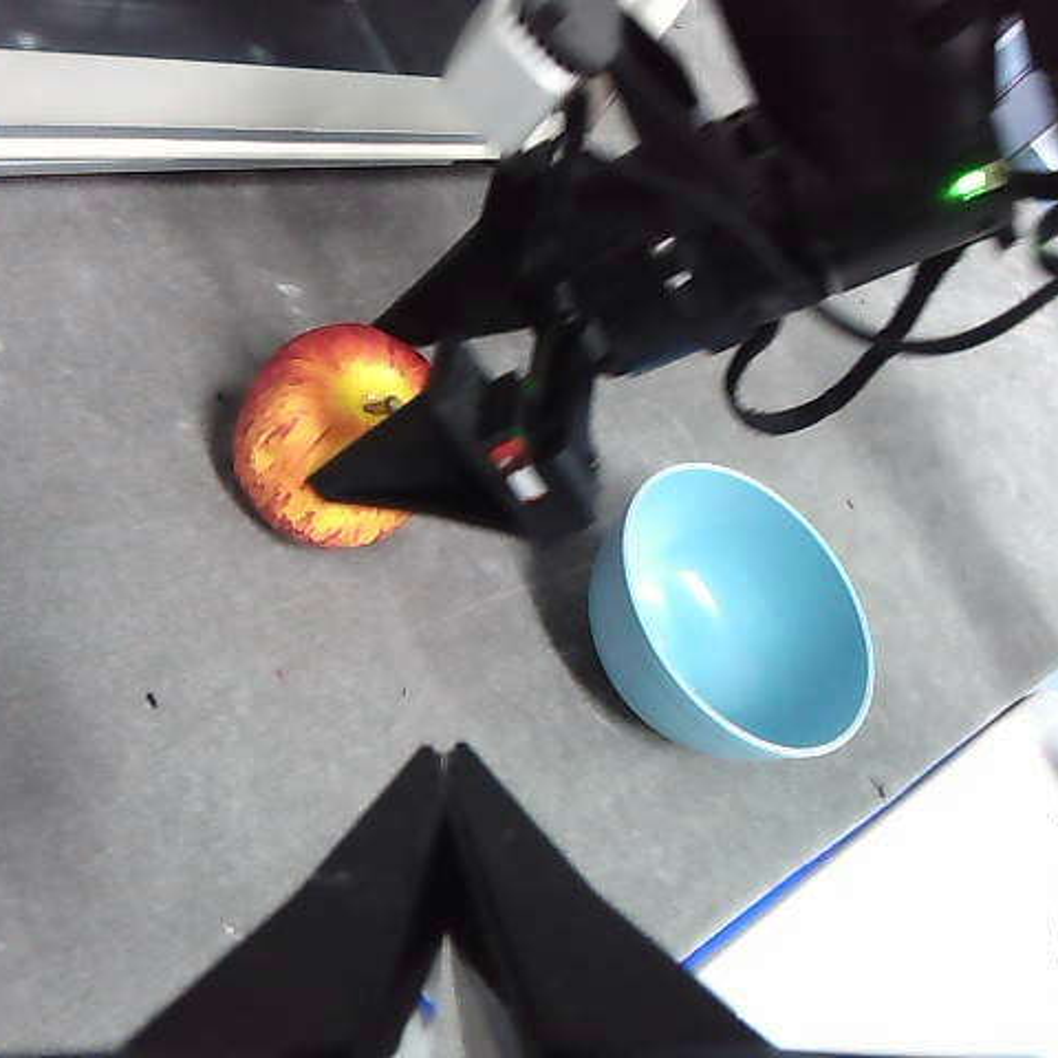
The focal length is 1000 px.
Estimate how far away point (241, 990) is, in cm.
7.1
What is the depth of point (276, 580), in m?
0.353
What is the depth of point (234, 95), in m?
0.380
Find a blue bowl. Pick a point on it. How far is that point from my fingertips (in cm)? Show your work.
Where the fingertips would meet: at (453, 770), depth ~ 12.3 cm
Blue bowl: at (730, 613), depth ~ 44.0 cm
Ahead = object depth - fingertip depth = 44.0 - 12.3 = 31.7 cm
Right of the fingertips ~ 12.4 cm
Down from the fingertips ~ 0.7 cm
Distance = sqrt(ahead**2 + right**2 + down**2) = sqrt(31.7**2 + 12.4**2 + 0.7**2) = 34.0 cm
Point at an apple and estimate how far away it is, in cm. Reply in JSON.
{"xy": [316, 424], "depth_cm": 32.2}
